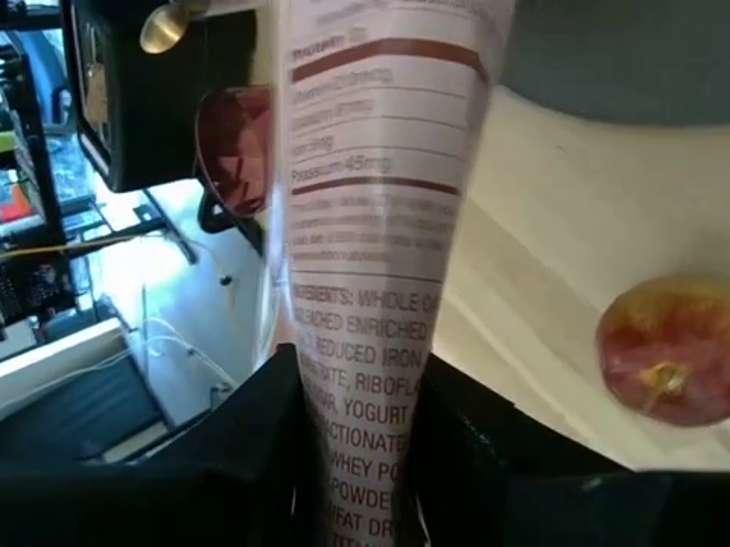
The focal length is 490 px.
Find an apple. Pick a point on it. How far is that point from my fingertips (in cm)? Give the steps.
Where the fingertips would meet: at (346, 365), depth ≈ 11.0 cm
Apple: at (683, 350), depth ≈ 23.5 cm
Forward = object depth - fingertip depth = 23.5 - 11.0 = 12.5 cm
Right of the fingertips ≈ 17.4 cm
Down from the fingertips ≈ 1.5 cm
Straight-line distance = √(forward² + right² + down²) = √(12.5² + 17.4² + 1.5²) = 21.5 cm
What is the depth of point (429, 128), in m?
0.07
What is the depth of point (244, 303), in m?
2.81
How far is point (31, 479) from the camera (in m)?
0.04
